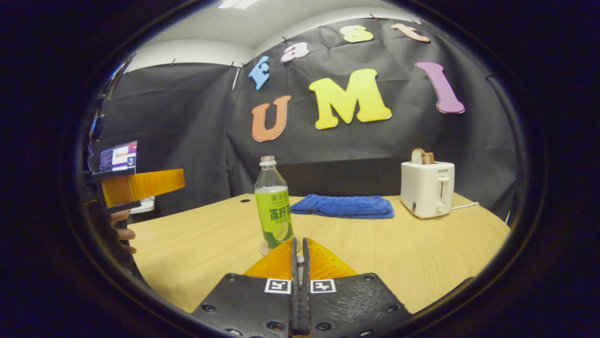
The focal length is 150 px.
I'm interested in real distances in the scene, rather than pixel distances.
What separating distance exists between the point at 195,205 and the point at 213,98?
974 millimetres

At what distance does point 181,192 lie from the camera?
0.769m

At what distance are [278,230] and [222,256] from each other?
0.150 meters

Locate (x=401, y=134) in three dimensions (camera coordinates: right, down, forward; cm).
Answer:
(37.5, -15.9, 45.5)

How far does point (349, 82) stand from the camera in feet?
1.814

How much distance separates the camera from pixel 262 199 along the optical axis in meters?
0.242

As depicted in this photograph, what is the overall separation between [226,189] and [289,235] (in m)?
0.875

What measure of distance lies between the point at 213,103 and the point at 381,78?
120.4 centimetres

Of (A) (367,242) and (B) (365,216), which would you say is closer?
(A) (367,242)

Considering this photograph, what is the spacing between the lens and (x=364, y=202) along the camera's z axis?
1.517 feet

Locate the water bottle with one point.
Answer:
(274, 206)

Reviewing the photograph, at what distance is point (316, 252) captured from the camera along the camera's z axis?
0.107 metres

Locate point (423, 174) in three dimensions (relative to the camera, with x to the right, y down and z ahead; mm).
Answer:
(298, 6, 277)

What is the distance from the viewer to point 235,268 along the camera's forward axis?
0.199 m

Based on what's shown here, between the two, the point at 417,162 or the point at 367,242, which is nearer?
the point at 367,242

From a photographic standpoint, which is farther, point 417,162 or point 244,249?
point 417,162

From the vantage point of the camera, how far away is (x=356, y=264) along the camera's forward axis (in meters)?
0.198

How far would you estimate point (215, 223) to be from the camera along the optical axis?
1.421ft
